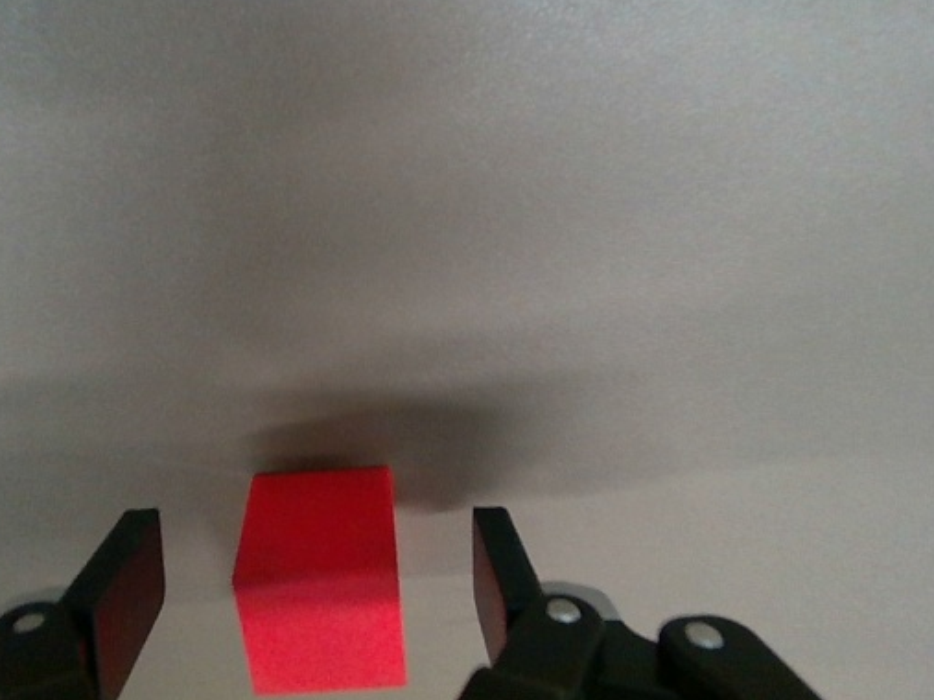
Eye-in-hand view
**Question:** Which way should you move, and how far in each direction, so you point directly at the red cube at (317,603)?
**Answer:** Translate 1 mm to the right and 8 mm down.

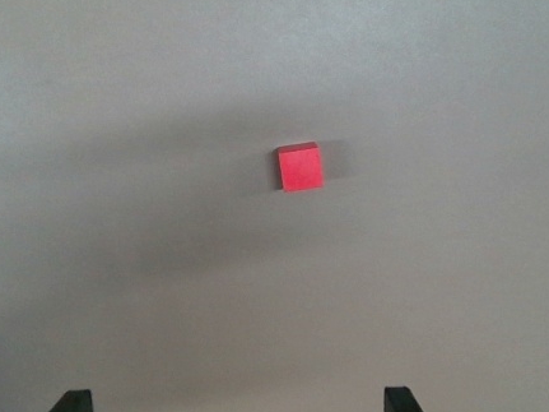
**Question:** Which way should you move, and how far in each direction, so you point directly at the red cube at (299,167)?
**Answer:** Translate 37 mm to the right and 72 mm up.

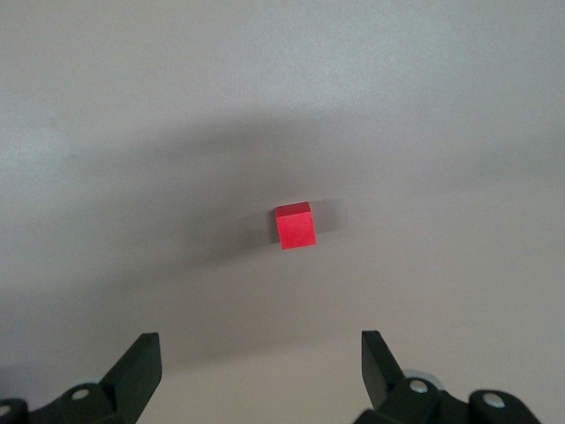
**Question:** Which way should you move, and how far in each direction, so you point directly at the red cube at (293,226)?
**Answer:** Translate 21 mm to the right and 27 mm up.

